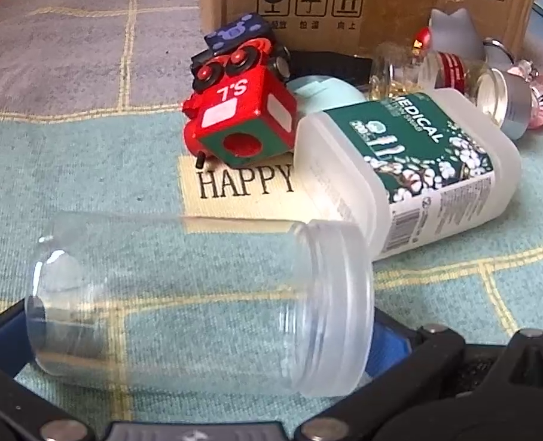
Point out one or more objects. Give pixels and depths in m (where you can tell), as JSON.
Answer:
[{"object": "white medical bottle", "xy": [409, 165], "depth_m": 0.158}, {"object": "clear plastic jar", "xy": [200, 302]}]

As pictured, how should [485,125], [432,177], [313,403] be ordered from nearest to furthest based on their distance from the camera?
1. [313,403]
2. [432,177]
3. [485,125]

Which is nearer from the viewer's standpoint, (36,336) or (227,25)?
(36,336)

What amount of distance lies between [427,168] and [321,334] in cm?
8.1

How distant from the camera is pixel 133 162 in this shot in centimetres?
20.7

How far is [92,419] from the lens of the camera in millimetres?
120

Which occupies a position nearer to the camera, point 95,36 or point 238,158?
point 238,158

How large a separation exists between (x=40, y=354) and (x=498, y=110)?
0.243 metres

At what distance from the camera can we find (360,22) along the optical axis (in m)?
0.266

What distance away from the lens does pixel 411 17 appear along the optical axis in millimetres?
268

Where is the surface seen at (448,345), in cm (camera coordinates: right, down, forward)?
(3.9, 2.7, 8.8)

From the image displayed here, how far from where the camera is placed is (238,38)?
23.1 centimetres

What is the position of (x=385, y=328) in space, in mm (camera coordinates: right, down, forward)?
(30, 28, 112)

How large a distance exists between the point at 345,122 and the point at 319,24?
0.406 feet

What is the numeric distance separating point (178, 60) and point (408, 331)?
0.230m

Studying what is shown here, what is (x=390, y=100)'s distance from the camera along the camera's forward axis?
0.185 metres

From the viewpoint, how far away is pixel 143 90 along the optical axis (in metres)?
0.249

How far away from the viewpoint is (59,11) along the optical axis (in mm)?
315
